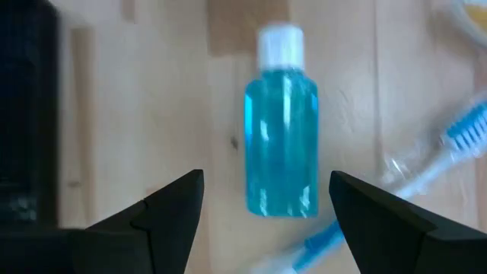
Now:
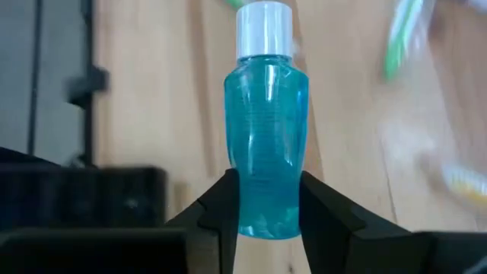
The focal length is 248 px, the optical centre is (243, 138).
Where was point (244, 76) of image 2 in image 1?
moved
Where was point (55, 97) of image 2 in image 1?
out of view
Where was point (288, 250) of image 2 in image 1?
[238, 112]
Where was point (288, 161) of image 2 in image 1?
moved
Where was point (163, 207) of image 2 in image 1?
[57, 59]
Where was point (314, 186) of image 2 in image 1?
on the gripper
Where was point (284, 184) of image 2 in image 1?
moved
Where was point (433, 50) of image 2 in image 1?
out of view
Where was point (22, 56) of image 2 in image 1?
out of view
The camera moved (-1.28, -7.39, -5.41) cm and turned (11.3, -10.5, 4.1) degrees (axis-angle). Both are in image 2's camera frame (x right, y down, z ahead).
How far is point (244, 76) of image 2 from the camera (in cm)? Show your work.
In image 1: it moved, so can't triangulate
Depth by eye: about 9.4 cm
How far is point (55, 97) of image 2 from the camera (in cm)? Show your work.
In image 1: out of view, so can't triangulate
Depth by eye: about 143.5 cm
